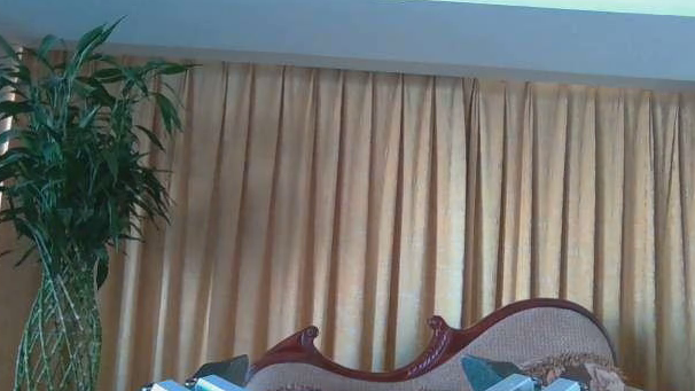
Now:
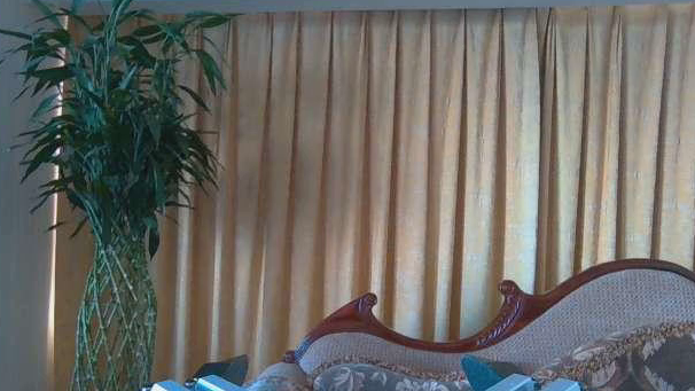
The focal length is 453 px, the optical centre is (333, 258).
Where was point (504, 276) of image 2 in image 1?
[434, 312]
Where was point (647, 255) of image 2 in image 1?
[556, 295]
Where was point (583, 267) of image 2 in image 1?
[502, 305]
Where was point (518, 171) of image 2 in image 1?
[448, 218]
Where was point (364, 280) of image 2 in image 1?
[306, 314]
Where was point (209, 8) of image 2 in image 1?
[167, 54]
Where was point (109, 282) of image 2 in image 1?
[55, 311]
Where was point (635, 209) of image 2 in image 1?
[546, 254]
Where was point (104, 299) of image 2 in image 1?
[48, 329]
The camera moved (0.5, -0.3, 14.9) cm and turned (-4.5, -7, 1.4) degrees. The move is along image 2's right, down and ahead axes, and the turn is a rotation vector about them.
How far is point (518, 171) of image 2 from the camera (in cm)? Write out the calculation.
In image 1: (448, 218)
Lens distortion: small
Without the rotation = (448, 218) rotated by (4.5, 7, -1.4) degrees = (509, 176)
Disparity in x = 509 - 518 = -9 px, too small to triangulate
Estimated depth ≈ 229.0 cm
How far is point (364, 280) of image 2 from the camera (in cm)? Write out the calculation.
In image 1: (306, 314)
Lens distortion: small
Without the rotation = (306, 314) rotated by (4.5, 7, -1.4) degrees = (362, 278)
Disparity in x = 362 - 364 = -2 px, too small to triangulate
Estimated depth ≈ 240.5 cm
